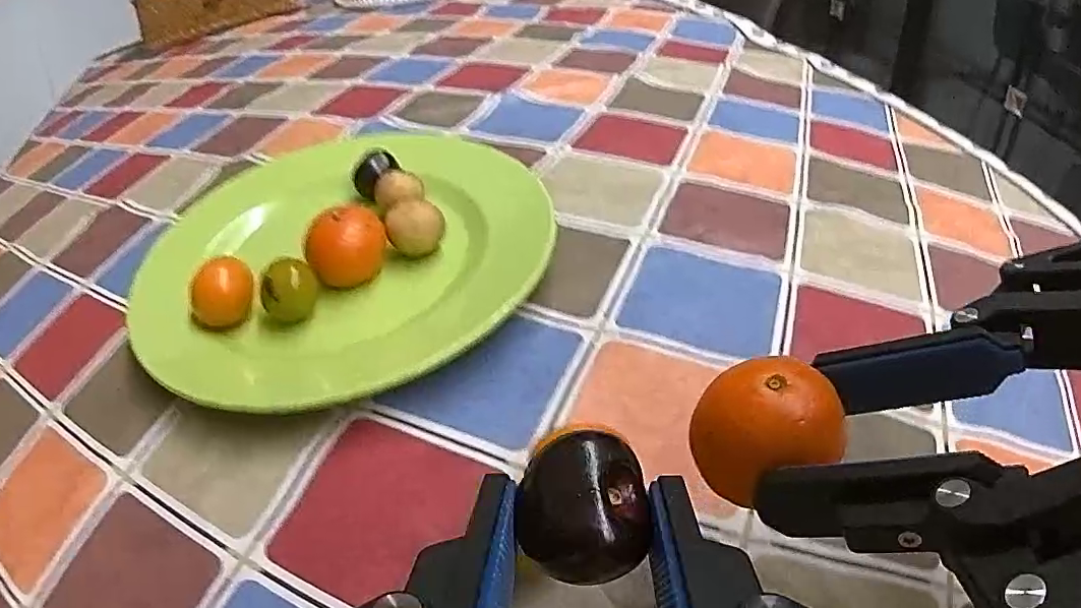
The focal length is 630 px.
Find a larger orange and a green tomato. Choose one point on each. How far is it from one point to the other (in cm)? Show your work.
Larger orange: pixel (772, 413), depth ≈ 14.2 cm
Green tomato: pixel (286, 284), depth ≈ 24.7 cm
Offset across the image ≈ 17.6 cm
Depth offset = 24.7 − 14.2 = 10.5 cm
Total distance = √(offset across the image² + depth offset²) = √(17.6² + 10.5²) = 20.5 cm
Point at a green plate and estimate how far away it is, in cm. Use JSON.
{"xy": [382, 335], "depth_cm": 25.4}
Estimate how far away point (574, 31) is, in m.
0.602
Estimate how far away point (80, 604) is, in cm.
15.7
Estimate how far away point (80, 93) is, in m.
0.614
